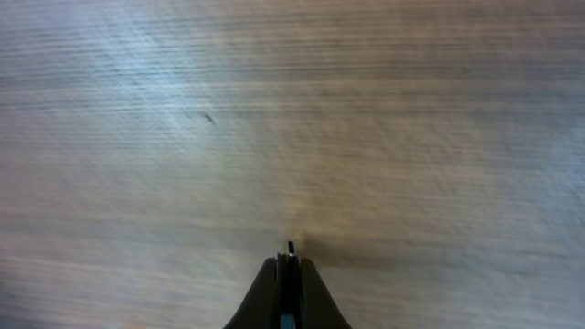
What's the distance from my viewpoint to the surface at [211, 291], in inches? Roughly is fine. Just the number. 4
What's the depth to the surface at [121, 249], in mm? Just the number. 115
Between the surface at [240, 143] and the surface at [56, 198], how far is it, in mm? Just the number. 79
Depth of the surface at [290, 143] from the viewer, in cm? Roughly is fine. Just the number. 10
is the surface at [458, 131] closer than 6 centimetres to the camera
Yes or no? No
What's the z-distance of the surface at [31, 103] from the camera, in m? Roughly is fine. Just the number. 0.11
